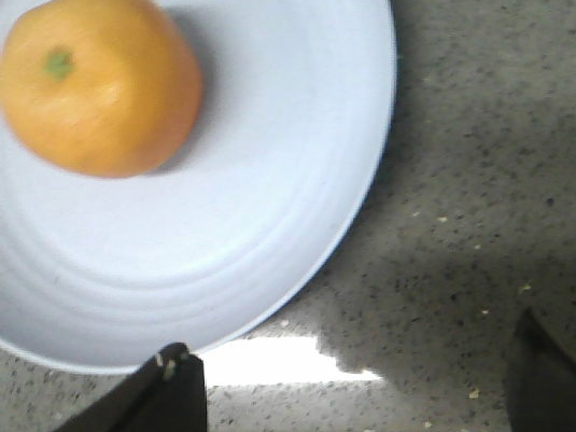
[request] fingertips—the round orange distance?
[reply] Approx. 5.7 in
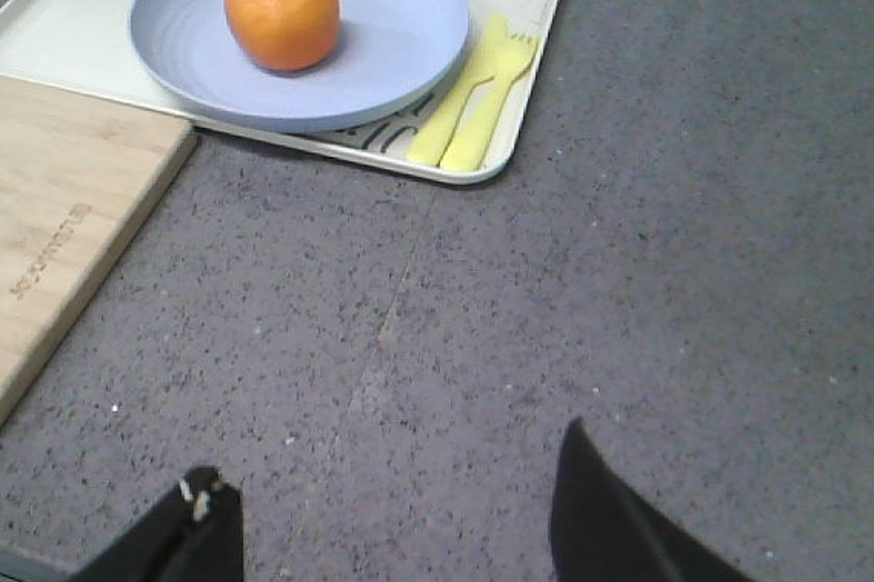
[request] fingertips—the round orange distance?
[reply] Approx. 16.3 in
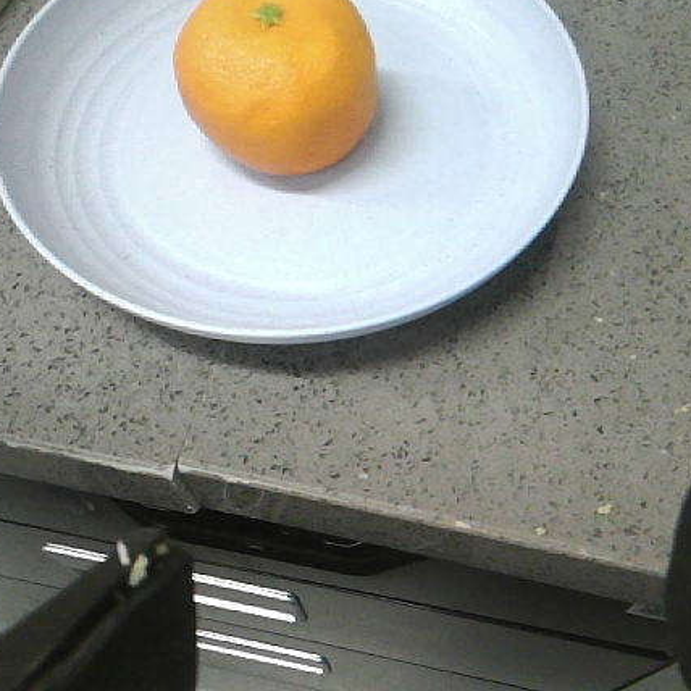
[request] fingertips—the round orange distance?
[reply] Approx. 8.4 in
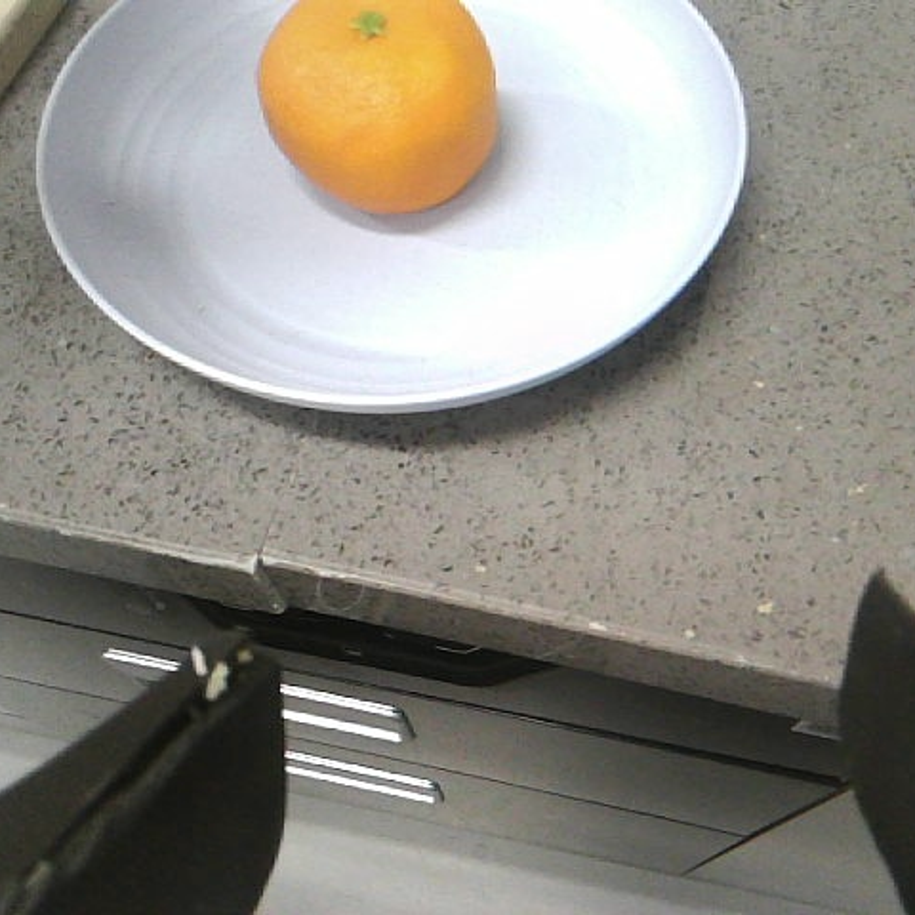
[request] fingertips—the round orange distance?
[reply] Approx. 8.4 in
